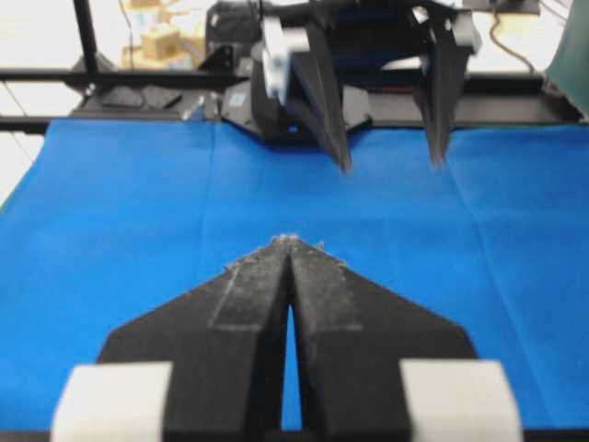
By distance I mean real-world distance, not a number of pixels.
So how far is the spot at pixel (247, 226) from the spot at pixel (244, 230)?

0.8 centimeters.

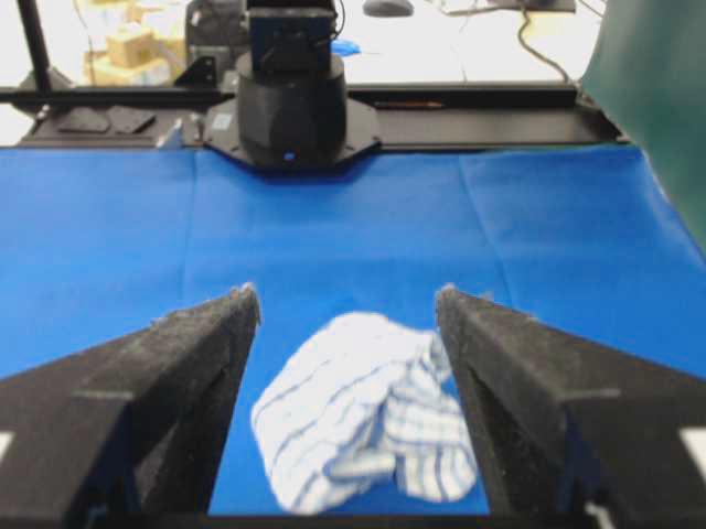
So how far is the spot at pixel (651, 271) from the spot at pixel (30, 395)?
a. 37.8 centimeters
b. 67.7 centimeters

b.

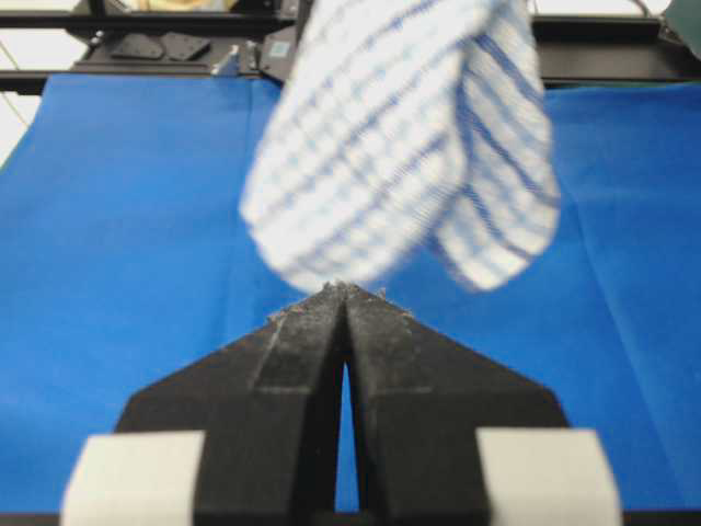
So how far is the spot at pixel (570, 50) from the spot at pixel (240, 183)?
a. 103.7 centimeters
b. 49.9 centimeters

b.

